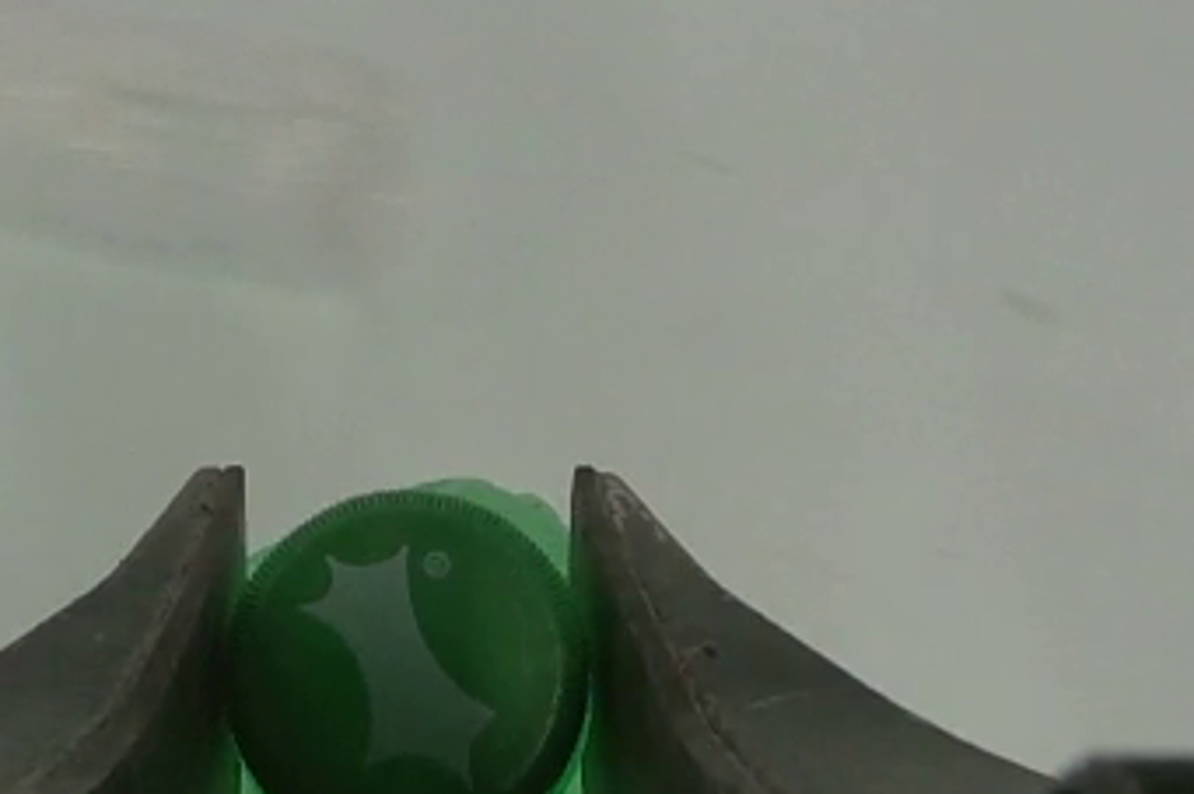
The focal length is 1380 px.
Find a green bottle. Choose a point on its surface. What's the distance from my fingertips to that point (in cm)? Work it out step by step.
Where the fingertips would meet: pixel (417, 506), depth ≈ 14.9 cm
Green bottle: pixel (407, 648), depth ≈ 11.1 cm
Ahead = object depth − fingertip depth = 11.1 − 14.9 = -3.8 cm
Right of the fingertips ≈ 0.0 cm
Down from the fingertips ≈ 0.7 cm
Distance = √(ahead² + right² + down²) = √((-3.8)² + 0.0² + 0.7²) = 3.9 cm
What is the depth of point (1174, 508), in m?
0.36
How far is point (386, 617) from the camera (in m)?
0.11
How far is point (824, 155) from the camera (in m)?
0.42
